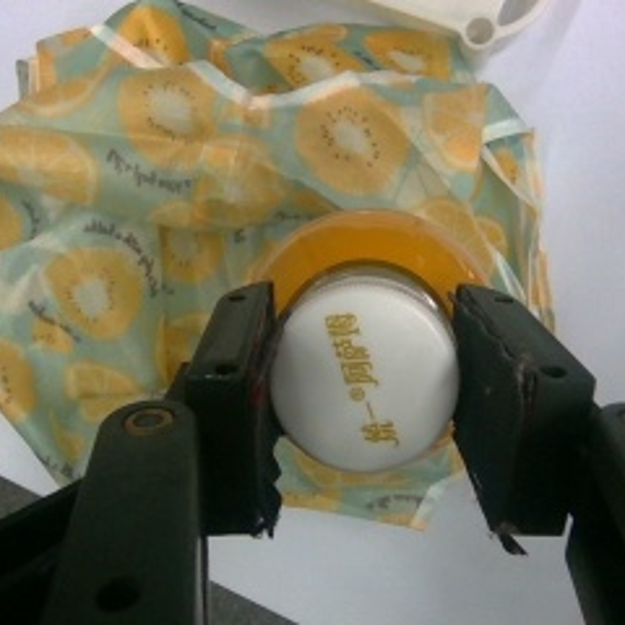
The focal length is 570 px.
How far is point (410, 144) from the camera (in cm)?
23.6
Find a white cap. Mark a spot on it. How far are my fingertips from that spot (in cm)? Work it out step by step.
Where the fingertips would meet: at (360, 350), depth ≈ 11.4 cm
White cap: at (363, 373), depth ≈ 9.4 cm
Forward = object depth − fingertip depth = 9.4 − 11.4 = -2.0 cm
Right of the fingertips ≈ -0.1 cm
Down from the fingertips ≈ 0.3 cm
Straight-line distance = √(forward² + right² + down²) = √((-2.0)² + (-0.1)² + 0.3²) = 2.0 cm
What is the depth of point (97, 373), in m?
0.29
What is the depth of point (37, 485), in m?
0.36
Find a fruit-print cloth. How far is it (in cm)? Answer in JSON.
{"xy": [199, 131], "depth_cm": 24.2}
